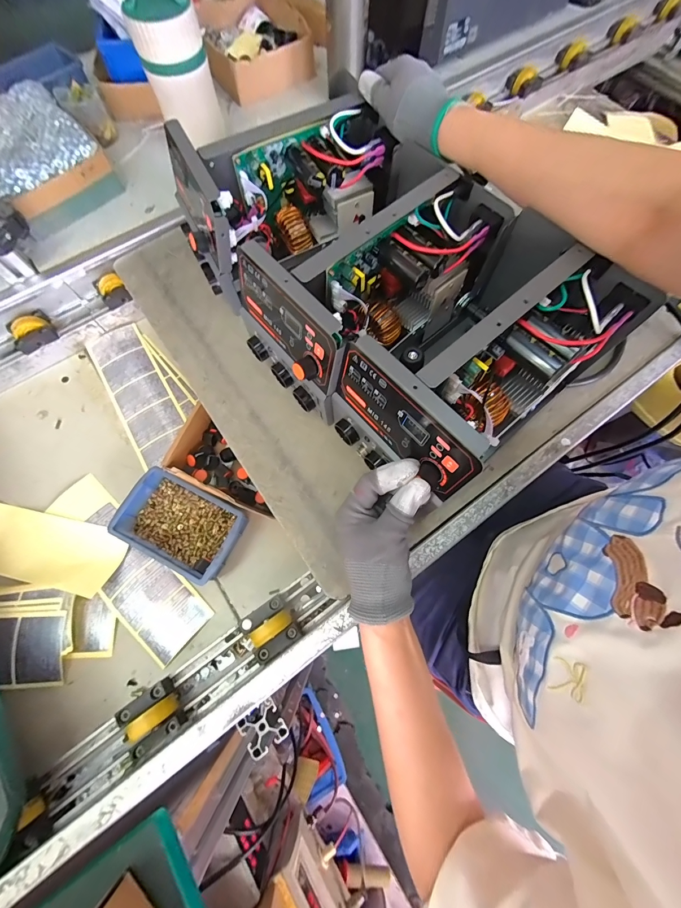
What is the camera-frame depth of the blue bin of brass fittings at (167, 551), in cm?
41.8
